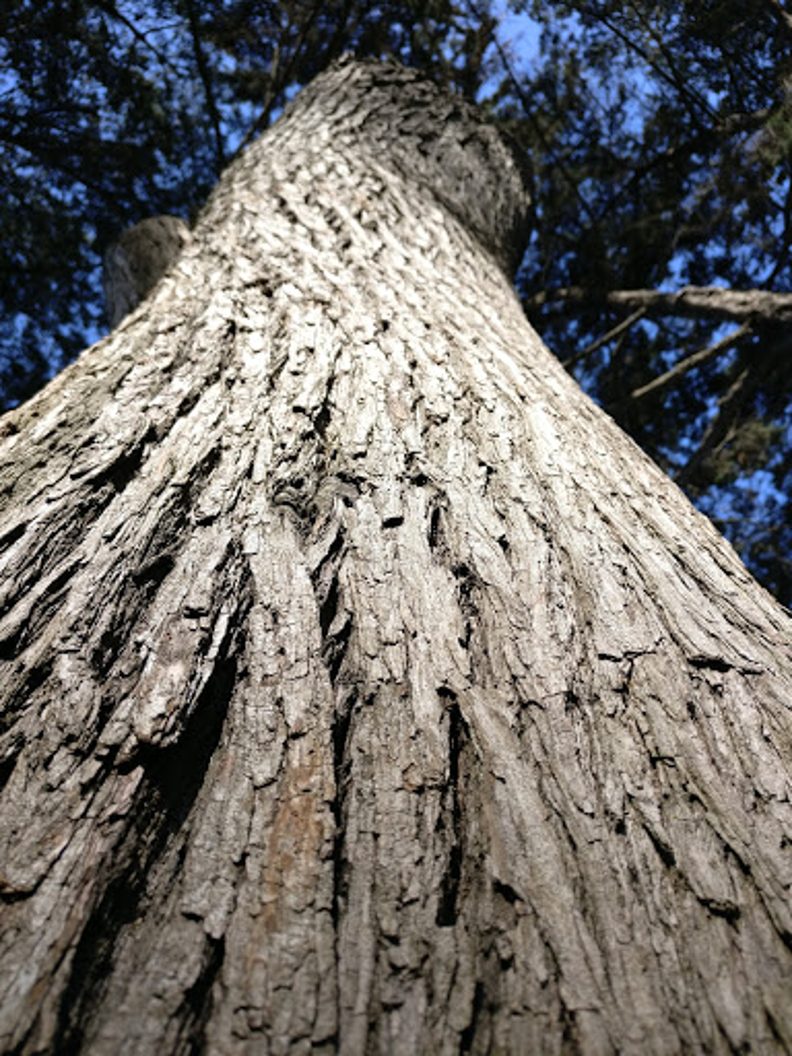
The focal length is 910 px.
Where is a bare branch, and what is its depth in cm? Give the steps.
Pixel: (694, 361)
Edge pixels: (630, 399), (749, 328)
Apparent span = √((749 − 630)² + (399 − 328)²) = 139 px
Actual span ≈ 70.0 cm
Depth = focal length × actual span ÷ apparent span = 910 × 70.0 ÷ 139 = 458.3 cm
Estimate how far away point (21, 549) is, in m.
1.972
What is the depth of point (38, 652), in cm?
184.1
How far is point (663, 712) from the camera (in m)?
1.854
